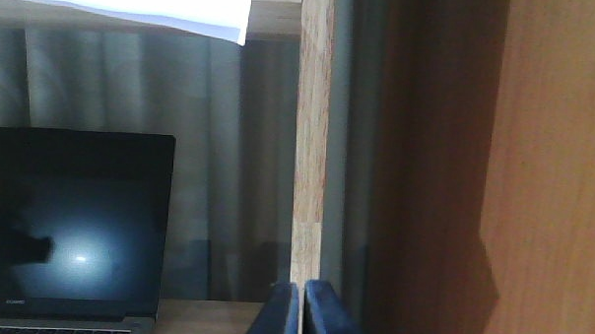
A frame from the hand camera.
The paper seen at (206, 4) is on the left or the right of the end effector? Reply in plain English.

With the gripper as reference, the paper seen at (206, 4) sits to the left.

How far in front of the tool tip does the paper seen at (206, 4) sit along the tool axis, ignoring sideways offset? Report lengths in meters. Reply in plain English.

Measured along the approach axis, the fingertips are short of the paper seen at (206, 4) by 0.137 meters.

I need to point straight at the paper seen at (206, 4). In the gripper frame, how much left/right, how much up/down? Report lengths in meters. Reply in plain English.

In the gripper frame, pointing the fingers straight at the paper seen at (206, 4) calls for a shift of 0.041 meters to the left and 0.072 meters up.

